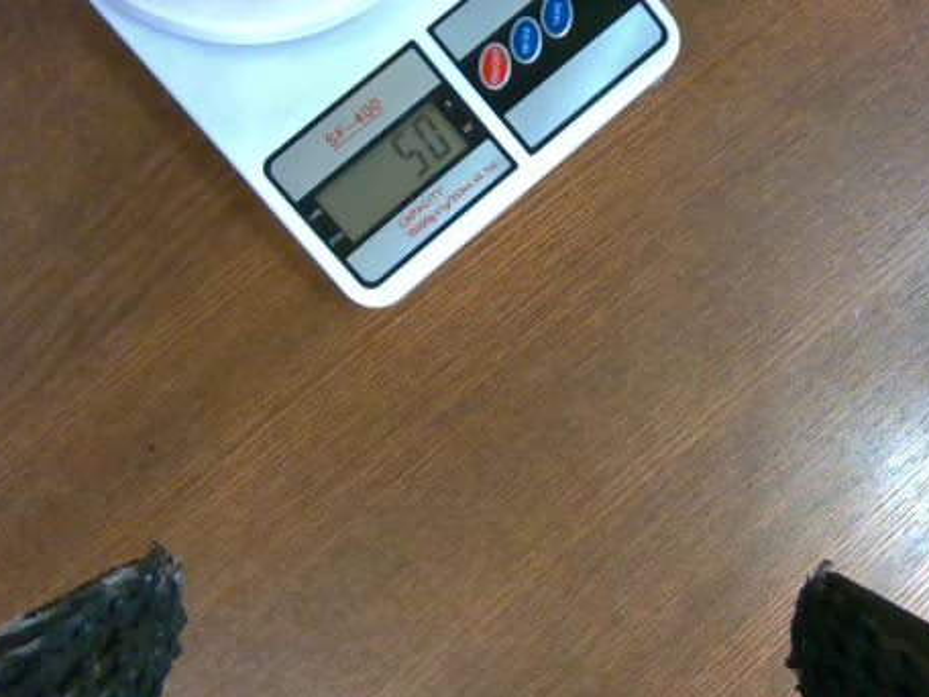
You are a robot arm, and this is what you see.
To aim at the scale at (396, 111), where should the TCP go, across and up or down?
left by 3.4 centimetres and up by 5.2 centimetres
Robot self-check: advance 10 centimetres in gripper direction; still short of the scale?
yes
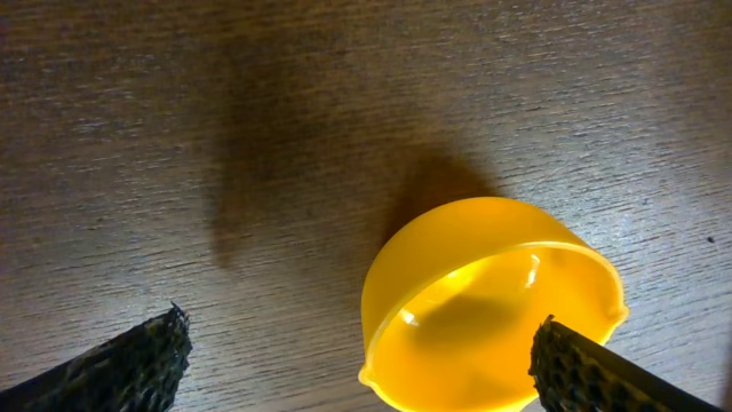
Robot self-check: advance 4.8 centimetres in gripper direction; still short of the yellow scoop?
no
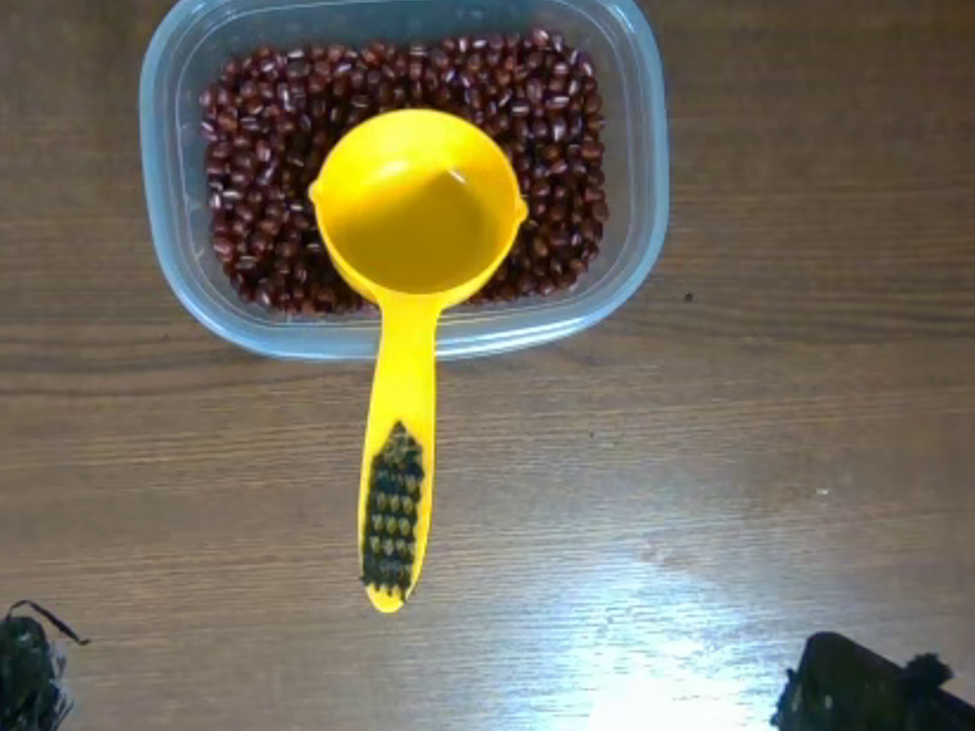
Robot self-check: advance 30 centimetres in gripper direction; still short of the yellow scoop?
no
